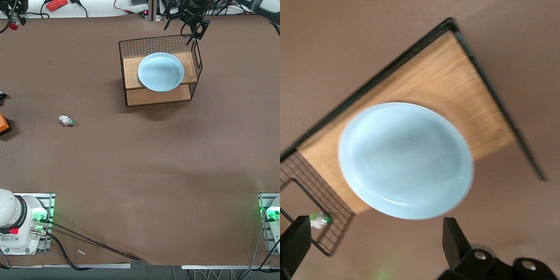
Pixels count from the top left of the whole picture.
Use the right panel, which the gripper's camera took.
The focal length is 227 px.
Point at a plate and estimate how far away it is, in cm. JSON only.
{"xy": [405, 160], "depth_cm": 32.0}
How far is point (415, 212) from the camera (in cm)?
33.7
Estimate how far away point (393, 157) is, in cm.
32.2
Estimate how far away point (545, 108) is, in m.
0.398
